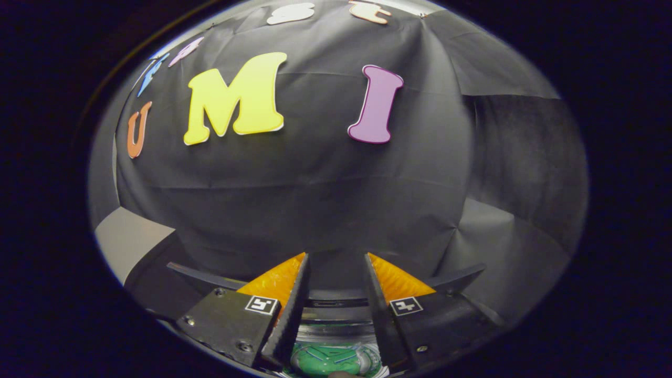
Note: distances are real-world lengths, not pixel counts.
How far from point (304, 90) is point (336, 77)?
10.2cm

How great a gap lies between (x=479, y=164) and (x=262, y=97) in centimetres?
69.7

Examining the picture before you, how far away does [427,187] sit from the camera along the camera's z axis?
1.599ft

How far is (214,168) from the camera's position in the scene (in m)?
0.427

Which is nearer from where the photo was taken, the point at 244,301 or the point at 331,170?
the point at 244,301

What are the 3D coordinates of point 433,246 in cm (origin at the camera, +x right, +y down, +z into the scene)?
(33.4, 23.1, 51.4)

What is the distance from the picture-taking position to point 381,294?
0.079m

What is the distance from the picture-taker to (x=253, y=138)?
1.369ft

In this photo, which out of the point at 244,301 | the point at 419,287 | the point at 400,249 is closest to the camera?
the point at 244,301

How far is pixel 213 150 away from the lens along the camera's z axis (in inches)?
15.86

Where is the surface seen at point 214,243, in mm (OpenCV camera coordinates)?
(-528, 253, 527)

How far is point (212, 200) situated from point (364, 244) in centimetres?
59.2

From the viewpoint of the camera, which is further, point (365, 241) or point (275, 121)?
point (365, 241)

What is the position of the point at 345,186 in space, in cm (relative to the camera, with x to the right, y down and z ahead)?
(1.3, -1.7, 52.4)

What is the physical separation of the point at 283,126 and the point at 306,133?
0.070 meters

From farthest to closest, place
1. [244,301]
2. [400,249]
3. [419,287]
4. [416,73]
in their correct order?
[400,249], [416,73], [419,287], [244,301]

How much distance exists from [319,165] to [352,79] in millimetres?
320

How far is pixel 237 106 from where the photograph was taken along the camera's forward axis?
1.186ft

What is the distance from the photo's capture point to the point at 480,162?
15.60 inches

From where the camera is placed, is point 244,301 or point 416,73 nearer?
point 244,301

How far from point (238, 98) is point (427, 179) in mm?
643

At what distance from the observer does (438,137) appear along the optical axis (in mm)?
430

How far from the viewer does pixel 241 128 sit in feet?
1.287
